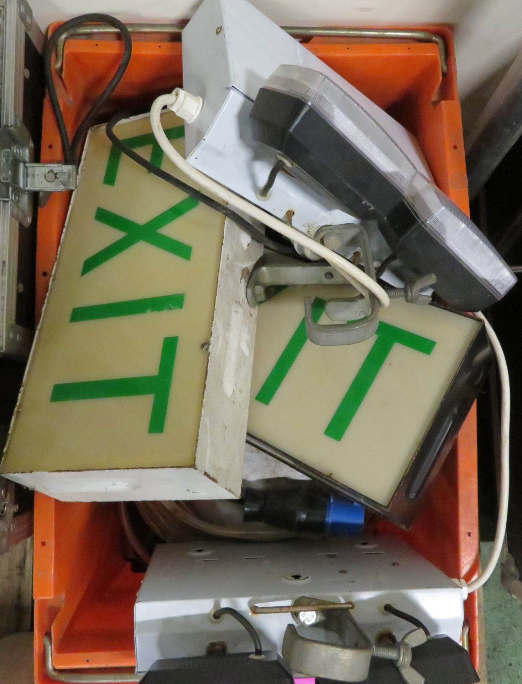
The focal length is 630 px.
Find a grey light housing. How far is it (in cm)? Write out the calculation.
Position in the image: (377, 183)
Edge pixels: (266, 81), (500, 298)
Apparent size = √((500 - 266)² + (298 - 81)²) = 319 px
Physical size ≈ 27.8 cm
Depth = focal length × physical size / apparent size = 630 × 27.8 / 319 = 54.9 cm
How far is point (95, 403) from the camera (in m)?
0.57
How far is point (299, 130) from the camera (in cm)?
50.8
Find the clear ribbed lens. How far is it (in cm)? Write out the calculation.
Position in the image: (346, 119)
Edge pixels: (282, 64), (412, 176)
Apparent size = √((412 - 282)² + (176 - 64)²) = 172 px
Physical size ≈ 14.4 cm
Depth = focal length × physical size / apparent size = 630 × 14.4 / 172 = 52.7 cm
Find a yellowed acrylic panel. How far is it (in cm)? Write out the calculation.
Position in the image: (122, 334)
Edge pixels: (92, 469), (168, 113)
Apparent size = √((168 - 92)² + (469 - 113)²) = 364 px
Physical size ≈ 34.2 cm
Depth = focal length × physical size / apparent size = 630 × 34.2 / 364 = 59.2 cm
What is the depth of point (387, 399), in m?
0.66
